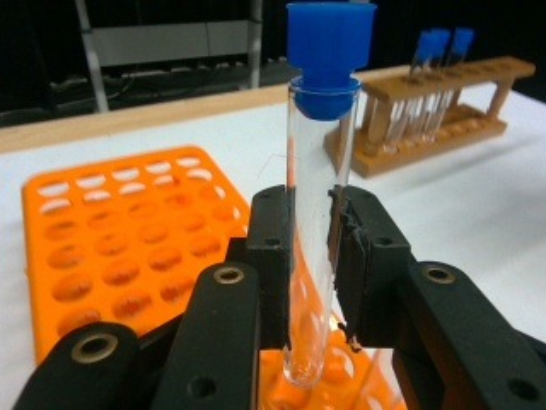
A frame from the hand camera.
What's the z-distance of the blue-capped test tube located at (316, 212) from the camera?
7.4 centimetres
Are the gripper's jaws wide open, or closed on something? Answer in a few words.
Closed on something
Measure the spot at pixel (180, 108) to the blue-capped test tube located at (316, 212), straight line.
46.1 centimetres
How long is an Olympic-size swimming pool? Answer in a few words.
50 metres
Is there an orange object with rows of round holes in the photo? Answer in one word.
Yes
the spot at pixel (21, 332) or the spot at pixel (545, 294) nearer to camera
the spot at pixel (21, 332)
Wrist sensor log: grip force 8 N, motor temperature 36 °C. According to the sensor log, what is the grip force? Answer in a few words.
8 N
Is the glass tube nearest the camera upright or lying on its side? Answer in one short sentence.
The nearest glass tube is upright.
